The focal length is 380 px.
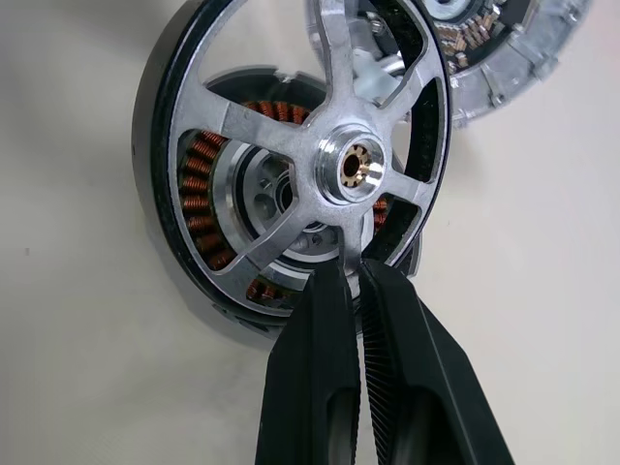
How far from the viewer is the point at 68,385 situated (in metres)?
0.102

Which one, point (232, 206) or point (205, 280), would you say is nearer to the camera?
point (205, 280)

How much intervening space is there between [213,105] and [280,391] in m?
0.054

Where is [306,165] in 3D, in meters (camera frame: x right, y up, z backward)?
(0.000, 0.015, -0.085)

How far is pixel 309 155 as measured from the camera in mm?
84

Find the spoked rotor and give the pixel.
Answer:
(320, 165)

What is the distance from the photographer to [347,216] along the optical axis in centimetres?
9.5

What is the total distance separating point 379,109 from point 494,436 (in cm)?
7.1

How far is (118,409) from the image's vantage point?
4.16 inches

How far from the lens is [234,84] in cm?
12.0

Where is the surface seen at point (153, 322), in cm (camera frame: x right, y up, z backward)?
(-4.6, -2.7, -11.6)

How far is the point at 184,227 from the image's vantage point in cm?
7.9

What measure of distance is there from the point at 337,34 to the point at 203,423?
0.371 feet

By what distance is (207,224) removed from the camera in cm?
10.4

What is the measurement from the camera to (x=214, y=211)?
108mm

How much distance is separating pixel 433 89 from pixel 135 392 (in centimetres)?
12.1

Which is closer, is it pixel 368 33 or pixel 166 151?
pixel 166 151
